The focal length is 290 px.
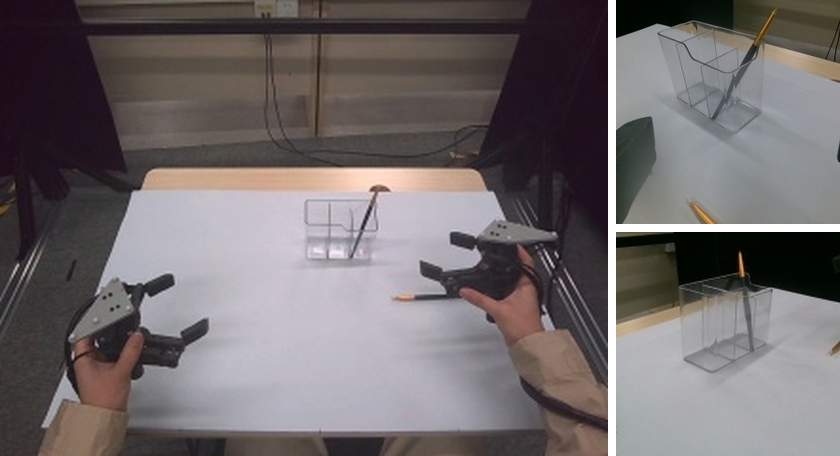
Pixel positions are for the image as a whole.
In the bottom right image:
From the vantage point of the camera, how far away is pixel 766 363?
386 mm

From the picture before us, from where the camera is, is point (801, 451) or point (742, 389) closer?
point (801, 451)

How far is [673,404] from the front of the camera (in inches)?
11.78

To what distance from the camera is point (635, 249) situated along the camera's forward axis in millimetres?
1713

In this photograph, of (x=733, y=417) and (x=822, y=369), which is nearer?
(x=733, y=417)

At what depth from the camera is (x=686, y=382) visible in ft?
1.113

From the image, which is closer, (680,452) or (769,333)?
(680,452)

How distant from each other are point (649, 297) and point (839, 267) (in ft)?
5.197

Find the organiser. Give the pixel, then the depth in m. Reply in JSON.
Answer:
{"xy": [726, 321], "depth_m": 0.343}

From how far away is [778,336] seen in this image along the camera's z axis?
1.559 ft

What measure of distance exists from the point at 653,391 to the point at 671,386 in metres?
0.021

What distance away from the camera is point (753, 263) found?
1.414m

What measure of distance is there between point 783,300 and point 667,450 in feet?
1.626

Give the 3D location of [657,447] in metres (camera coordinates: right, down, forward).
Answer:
(-0.061, 0.090, 0.244)

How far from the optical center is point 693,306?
0.354m

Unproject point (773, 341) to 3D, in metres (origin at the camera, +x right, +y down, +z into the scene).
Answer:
(0.070, -0.004, 0.453)

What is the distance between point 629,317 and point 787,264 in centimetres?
103.3

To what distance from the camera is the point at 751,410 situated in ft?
0.966
